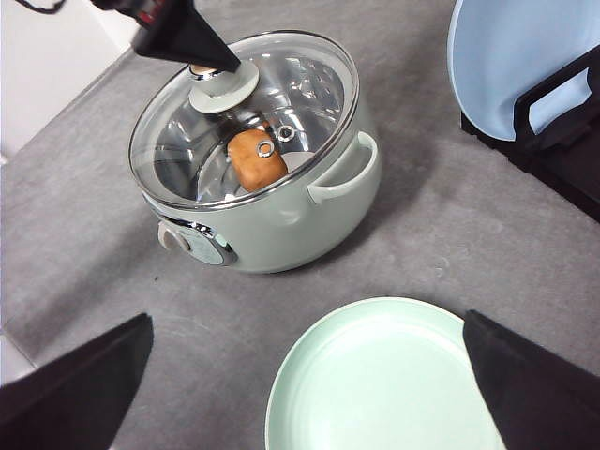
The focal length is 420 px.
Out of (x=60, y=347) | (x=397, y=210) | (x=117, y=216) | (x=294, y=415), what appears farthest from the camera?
(x=117, y=216)

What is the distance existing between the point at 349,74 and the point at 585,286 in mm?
279

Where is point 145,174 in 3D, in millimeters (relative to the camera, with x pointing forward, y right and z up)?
(418, -159, 48)

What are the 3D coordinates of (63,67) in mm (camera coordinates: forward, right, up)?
(1383, -795, 506)

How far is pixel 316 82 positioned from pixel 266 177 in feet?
0.389

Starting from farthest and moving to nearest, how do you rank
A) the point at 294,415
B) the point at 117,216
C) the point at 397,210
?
the point at 117,216
the point at 397,210
the point at 294,415

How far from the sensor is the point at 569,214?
0.402 meters

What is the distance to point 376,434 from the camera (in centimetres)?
34.3

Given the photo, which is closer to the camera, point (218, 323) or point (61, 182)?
point (218, 323)

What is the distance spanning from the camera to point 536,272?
381mm

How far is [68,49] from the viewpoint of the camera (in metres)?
1.380

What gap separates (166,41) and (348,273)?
267mm

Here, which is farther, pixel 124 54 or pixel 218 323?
pixel 124 54

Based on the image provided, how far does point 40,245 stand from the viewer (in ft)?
2.018

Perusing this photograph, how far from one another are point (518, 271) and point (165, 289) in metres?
0.378

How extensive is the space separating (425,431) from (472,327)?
0.271 metres

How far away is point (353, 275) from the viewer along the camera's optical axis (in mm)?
435

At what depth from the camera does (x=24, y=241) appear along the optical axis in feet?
2.076

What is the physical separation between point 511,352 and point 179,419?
1.283ft

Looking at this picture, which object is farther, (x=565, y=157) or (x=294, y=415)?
(x=565, y=157)

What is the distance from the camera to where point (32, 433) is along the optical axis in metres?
0.070

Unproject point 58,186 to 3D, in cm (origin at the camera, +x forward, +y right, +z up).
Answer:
(68.6, -40.1, 6.1)

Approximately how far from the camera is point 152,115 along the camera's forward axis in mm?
464
